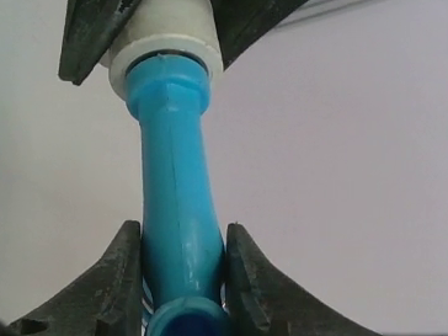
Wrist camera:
Along the direction of approach, how far does the bright blue plastic tap located at (171, 161) lie ahead of the tips? (in centimeters) Just the number. 0.8
what sideways move puts the gripper in line with the bright blue plastic tap located at (171, 161)? (in centimeters) left: 0.4
